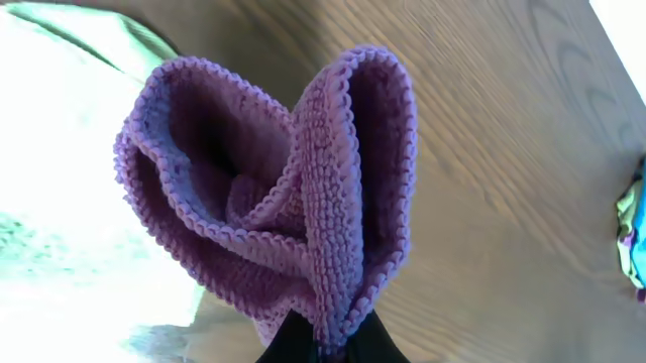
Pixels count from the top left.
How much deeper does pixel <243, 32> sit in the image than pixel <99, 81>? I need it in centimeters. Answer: 7.1 centimeters.
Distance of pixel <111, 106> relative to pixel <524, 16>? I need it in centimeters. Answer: 44.7 centimeters.
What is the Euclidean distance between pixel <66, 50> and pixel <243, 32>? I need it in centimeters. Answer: 10.9 centimeters.
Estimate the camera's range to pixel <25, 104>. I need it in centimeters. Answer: 14.6 centimeters.
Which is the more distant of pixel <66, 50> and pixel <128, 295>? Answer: Pixel <128, 295>.
